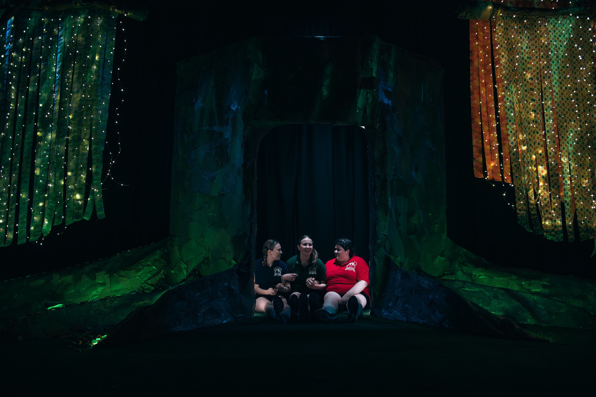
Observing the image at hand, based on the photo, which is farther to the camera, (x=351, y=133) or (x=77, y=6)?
(x=351, y=133)

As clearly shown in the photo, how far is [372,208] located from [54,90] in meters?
3.31

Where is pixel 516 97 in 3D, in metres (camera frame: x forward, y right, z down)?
(4.28, 2.22, -1.02)

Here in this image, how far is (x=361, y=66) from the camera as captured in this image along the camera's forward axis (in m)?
4.13

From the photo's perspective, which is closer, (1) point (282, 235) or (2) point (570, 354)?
(2) point (570, 354)

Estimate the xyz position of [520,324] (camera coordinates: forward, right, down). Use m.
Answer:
(3.57, 1.89, 1.07)

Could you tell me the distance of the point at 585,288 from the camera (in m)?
3.98

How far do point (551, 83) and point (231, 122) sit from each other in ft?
10.7

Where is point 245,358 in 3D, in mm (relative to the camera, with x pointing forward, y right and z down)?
(2389, -297, 907)

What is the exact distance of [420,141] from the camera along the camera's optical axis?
14.5 feet

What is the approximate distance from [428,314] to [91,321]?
2.84 m

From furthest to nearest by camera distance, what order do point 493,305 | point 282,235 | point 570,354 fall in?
1. point 282,235
2. point 493,305
3. point 570,354

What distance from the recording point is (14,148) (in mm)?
3918

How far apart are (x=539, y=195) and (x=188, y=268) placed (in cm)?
359

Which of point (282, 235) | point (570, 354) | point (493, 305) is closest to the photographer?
point (570, 354)

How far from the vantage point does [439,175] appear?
14.9 feet

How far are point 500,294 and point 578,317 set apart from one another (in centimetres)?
62

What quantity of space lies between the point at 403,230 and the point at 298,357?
2169 mm

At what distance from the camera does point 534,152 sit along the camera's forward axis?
13.8ft

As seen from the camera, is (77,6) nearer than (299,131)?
Yes

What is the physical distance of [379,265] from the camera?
411cm

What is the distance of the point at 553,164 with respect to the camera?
164 inches

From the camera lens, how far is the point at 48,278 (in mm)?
4004
